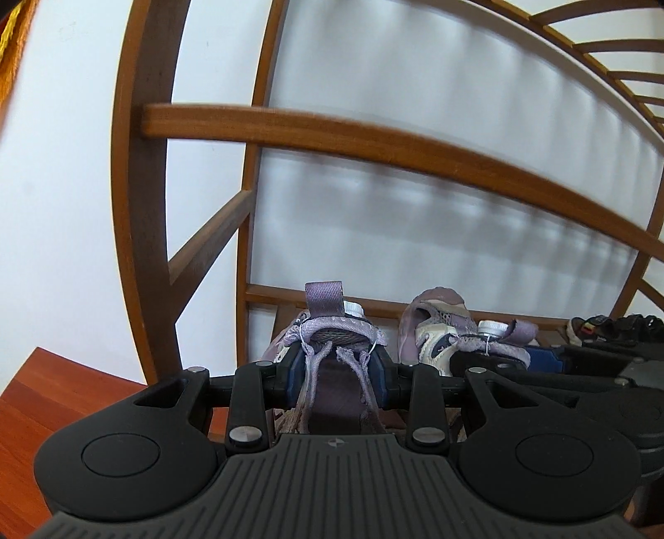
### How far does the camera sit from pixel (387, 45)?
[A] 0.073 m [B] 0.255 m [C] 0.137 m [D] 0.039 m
[B] 0.255 m

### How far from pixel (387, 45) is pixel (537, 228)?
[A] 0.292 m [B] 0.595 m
[A] 0.292 m

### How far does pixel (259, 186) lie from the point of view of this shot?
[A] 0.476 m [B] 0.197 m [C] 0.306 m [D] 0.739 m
[C] 0.306 m

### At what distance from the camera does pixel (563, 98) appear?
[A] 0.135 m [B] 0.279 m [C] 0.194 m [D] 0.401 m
[B] 0.279 m

